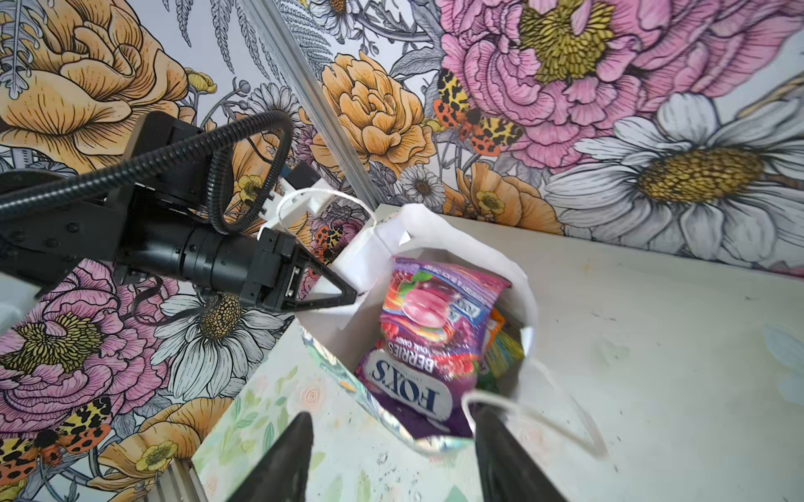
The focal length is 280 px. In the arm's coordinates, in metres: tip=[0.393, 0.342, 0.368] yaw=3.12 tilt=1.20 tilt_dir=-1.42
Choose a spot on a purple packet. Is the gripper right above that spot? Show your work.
Purple packet: pixel (420, 368)
Where the gripper would land: (514, 492)
Offset right in the picture ~ -0.045 m
Offset up in the picture ~ 0.079 m
Picture right, in the arm's axes = (cos(yaw), sin(yaw)) = (cos(3.12), sin(3.12)) = (-1.000, 0.022)
Picture up, in the arm's axes = (-sin(yaw), cos(yaw)) = (-0.022, -1.000)
Move = offset right * picture right + offset up * picture up = -0.045 * (-1.000, 0.022) + 0.079 * (-0.022, -1.000) = (0.043, -0.080) m
New position = tip + move = (0.393, 0.342) + (0.043, -0.080) = (0.436, 0.262) m
Length of the move = sqrt(0.043**2 + (-0.080)**2) = 0.091 m
Lined up (within 0.02 m)? 0.091 >= 0.02, so no
